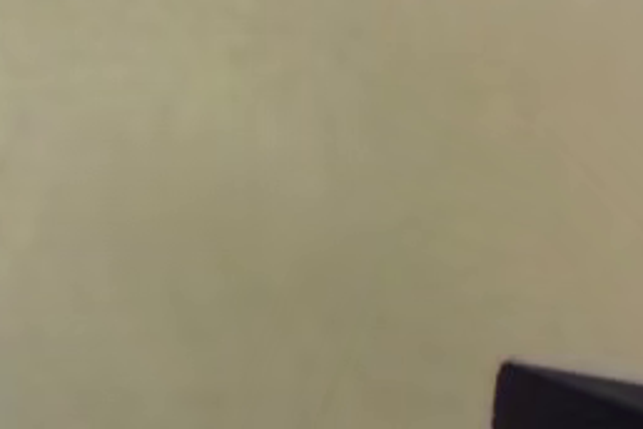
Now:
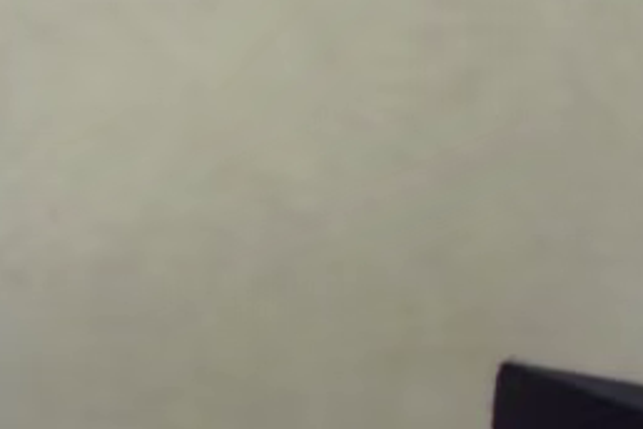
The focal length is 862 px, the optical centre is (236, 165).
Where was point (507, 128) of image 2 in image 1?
out of view
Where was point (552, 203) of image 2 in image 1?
out of view
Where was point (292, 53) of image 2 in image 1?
out of view
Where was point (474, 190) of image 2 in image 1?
out of view
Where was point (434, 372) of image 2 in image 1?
out of view
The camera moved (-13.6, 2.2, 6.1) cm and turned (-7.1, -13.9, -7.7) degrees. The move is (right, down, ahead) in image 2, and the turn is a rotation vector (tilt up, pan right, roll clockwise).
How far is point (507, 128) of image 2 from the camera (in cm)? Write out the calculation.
In image 1: out of view, so can't triangulate
Depth by eye ≈ 23.7 cm
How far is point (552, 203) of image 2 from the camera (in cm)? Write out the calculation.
In image 1: out of view, so can't triangulate
Depth by eye ≈ 23.4 cm
